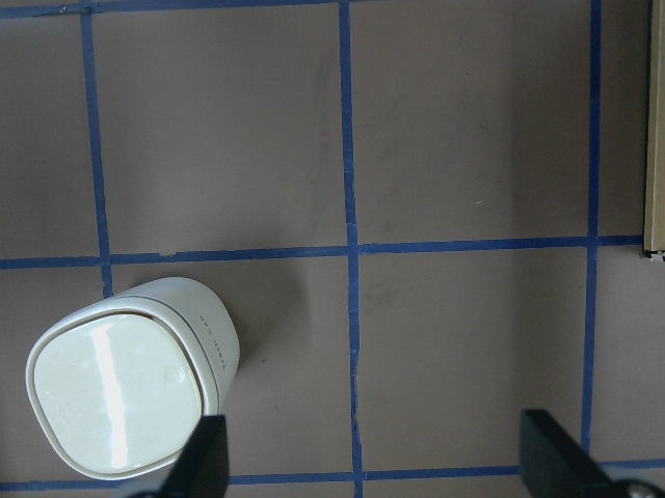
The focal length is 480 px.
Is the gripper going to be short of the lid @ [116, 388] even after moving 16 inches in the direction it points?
no
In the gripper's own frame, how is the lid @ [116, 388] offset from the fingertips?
left by 17.1 centimeters, down by 6.0 centimeters, forward by 18.5 centimeters
